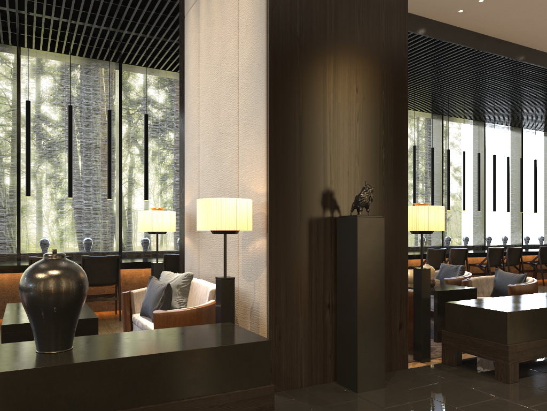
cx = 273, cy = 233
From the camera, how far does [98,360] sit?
2125 millimetres

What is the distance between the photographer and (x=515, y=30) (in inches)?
284

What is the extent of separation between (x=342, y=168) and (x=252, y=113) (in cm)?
79

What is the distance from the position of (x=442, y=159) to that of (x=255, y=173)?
29.7 ft

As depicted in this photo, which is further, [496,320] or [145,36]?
[145,36]

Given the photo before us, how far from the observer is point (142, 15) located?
6.17 metres

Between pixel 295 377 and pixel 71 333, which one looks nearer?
pixel 71 333

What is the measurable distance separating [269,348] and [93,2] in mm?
5796

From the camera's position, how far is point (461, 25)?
7.05m

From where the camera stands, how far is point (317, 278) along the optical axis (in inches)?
134

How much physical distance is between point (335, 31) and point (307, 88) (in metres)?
0.51

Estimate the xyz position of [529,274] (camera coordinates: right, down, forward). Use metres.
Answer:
(5.97, 0.95, 11.03)

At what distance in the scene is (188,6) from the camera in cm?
488

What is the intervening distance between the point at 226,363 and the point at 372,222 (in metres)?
1.46

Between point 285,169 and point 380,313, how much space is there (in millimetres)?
1196

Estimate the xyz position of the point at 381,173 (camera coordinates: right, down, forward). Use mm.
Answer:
(838, -465, 3680)

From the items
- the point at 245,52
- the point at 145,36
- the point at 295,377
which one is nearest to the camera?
the point at 295,377

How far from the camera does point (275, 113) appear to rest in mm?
3246

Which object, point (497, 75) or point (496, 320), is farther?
point (497, 75)

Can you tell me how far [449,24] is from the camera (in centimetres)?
700

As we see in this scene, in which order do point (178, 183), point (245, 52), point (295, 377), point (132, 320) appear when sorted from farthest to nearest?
point (178, 183)
point (132, 320)
point (245, 52)
point (295, 377)

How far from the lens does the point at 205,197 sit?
4.43 metres

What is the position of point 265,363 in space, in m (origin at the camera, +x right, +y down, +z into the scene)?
(-0.04, 0.69, 2.51)
